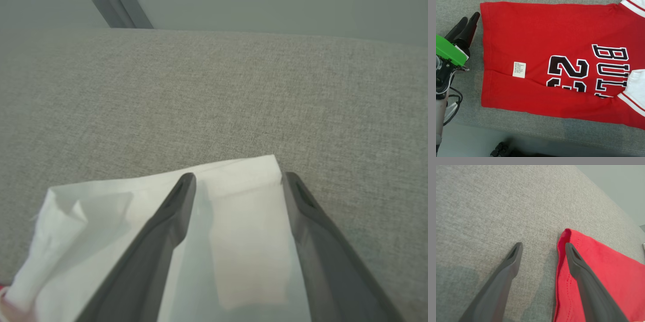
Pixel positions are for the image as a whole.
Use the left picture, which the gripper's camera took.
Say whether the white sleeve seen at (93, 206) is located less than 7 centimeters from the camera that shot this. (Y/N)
N
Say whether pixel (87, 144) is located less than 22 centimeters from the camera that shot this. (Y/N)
Y
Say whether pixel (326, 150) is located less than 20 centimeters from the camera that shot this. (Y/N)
Y
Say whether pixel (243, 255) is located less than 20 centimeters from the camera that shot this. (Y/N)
Y
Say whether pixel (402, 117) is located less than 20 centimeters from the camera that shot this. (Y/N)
Y
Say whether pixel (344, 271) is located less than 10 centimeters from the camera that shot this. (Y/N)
Y
